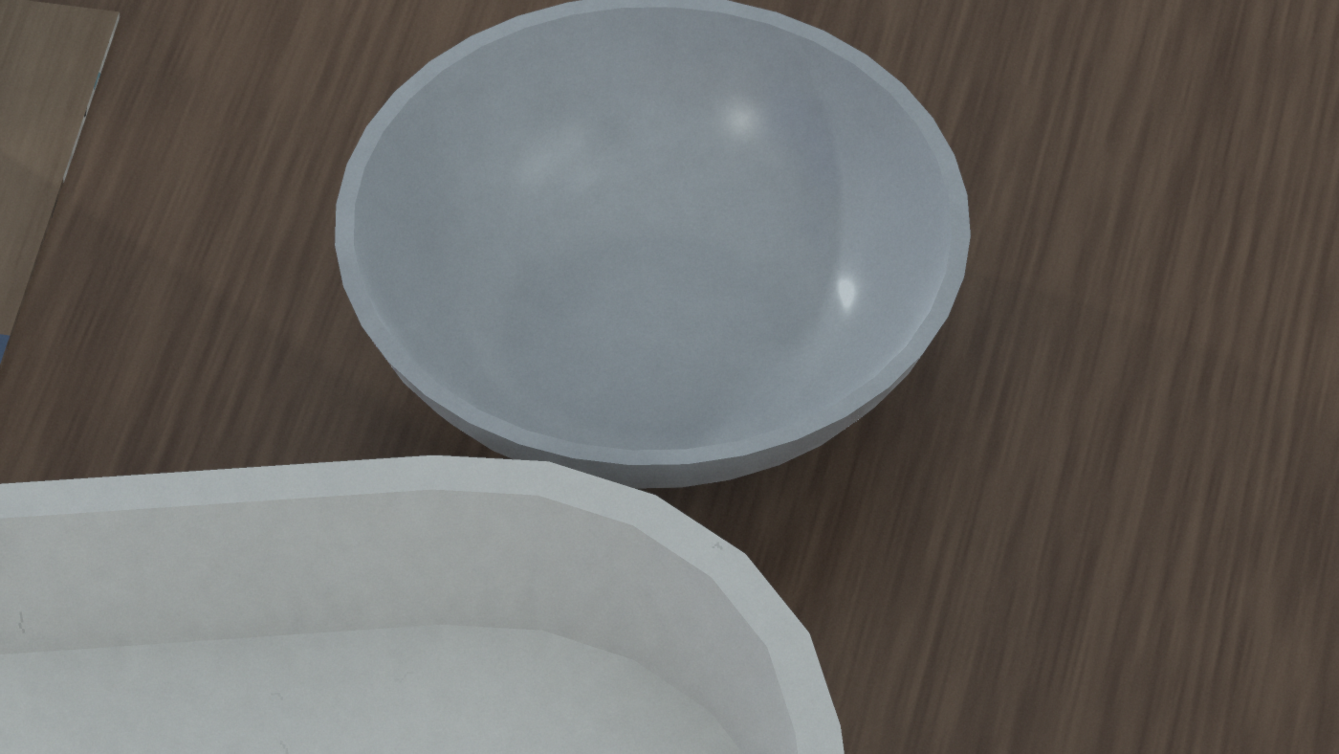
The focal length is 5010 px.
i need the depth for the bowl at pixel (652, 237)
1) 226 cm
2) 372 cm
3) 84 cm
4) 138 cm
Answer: 3
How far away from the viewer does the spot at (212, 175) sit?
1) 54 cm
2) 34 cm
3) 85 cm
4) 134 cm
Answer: 3
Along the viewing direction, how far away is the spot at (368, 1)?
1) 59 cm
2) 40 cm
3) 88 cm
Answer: 3
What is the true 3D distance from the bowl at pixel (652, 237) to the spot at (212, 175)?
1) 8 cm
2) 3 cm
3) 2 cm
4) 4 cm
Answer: 1
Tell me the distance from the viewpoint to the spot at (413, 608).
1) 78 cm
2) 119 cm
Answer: 1
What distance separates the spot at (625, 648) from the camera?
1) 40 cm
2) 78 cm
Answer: 2
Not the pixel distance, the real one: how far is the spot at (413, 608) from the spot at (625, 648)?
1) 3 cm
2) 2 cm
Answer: 1
